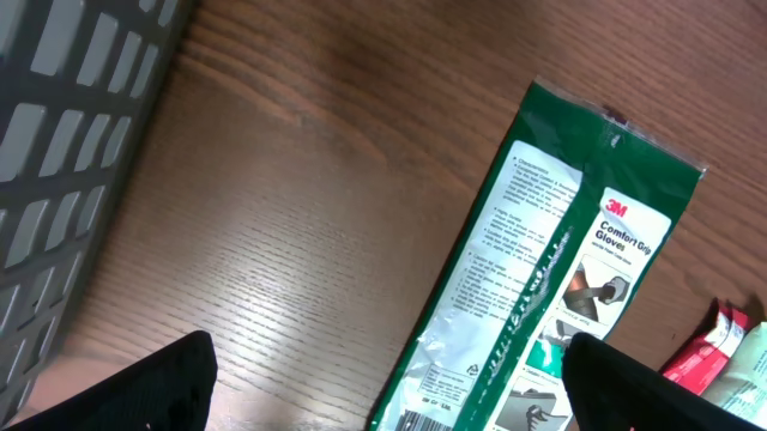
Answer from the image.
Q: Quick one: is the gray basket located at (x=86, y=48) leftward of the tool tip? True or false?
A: true
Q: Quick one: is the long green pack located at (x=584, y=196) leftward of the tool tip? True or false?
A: false
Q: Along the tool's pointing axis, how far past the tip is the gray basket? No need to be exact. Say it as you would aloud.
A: seventy-six millimetres
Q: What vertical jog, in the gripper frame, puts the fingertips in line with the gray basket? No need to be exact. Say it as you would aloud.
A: up: sixty-six millimetres
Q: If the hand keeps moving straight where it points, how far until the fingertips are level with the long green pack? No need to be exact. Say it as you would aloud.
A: one hundred sixty-two millimetres
